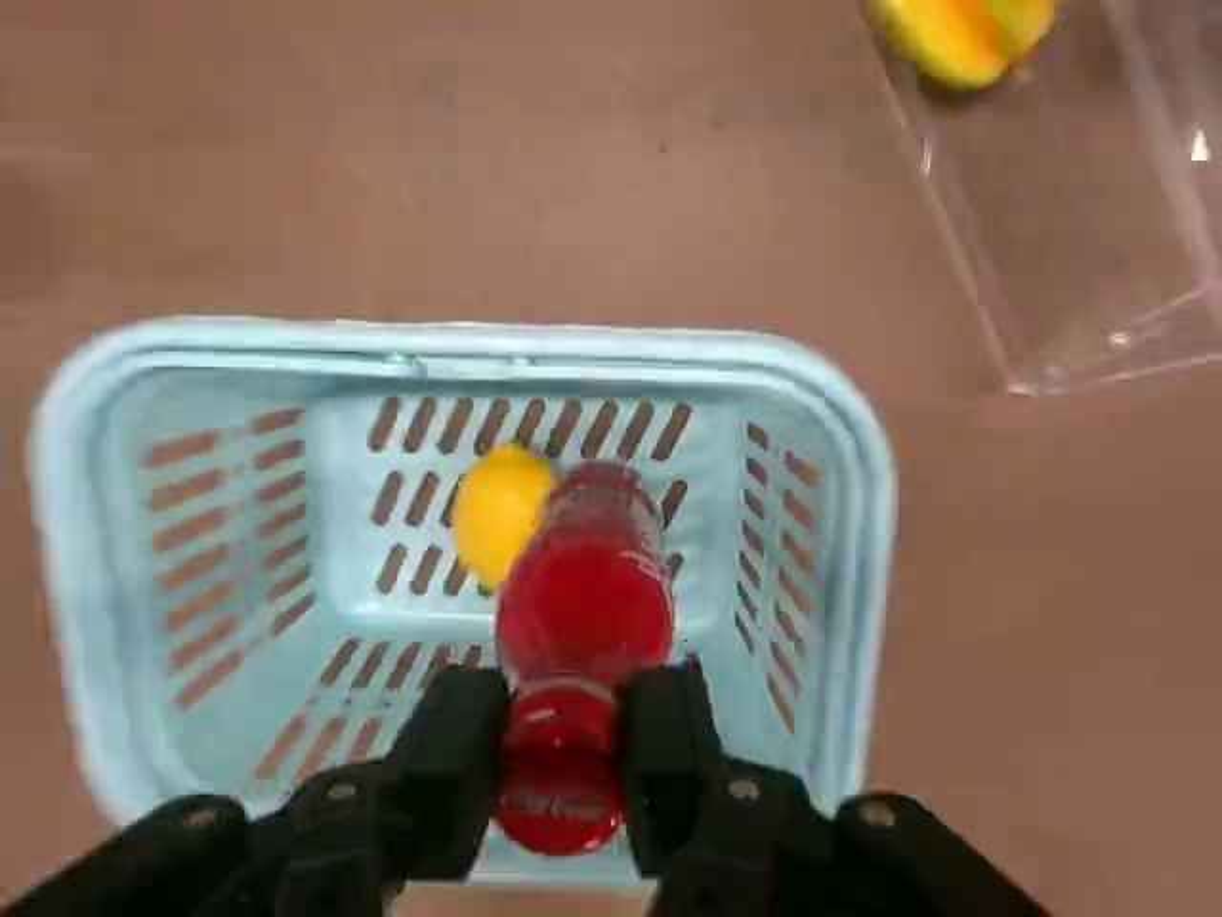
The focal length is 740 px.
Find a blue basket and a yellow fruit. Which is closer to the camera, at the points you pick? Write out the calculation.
Blue basket: at (438, 346), depth ≈ 26.3 cm
Yellow fruit: at (501, 511), depth ≈ 40.1 cm
Compare the depths: 26.3 < 40.1
Closer to the camera: blue basket
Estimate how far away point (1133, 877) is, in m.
0.513
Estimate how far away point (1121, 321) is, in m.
0.424
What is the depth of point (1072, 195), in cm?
40.9
